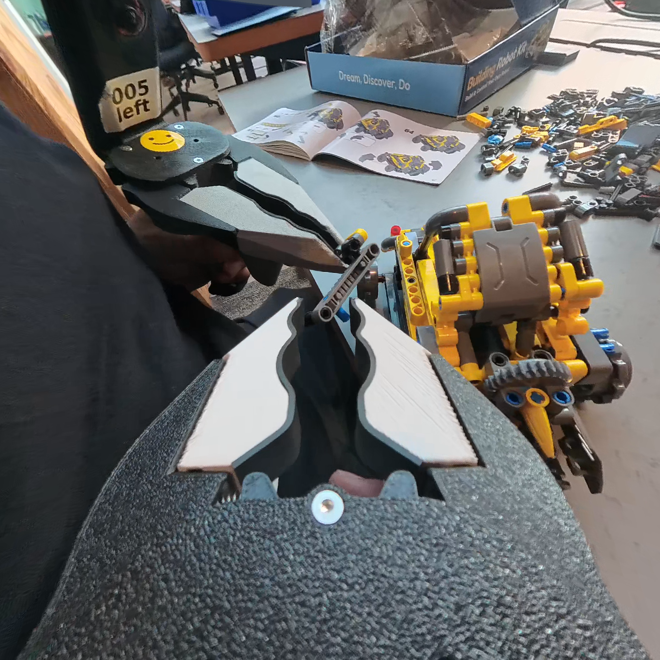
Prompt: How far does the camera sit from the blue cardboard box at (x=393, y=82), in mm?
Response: 416mm.

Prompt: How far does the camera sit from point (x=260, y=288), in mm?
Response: 1235mm.

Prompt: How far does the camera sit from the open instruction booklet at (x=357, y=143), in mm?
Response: 361mm.

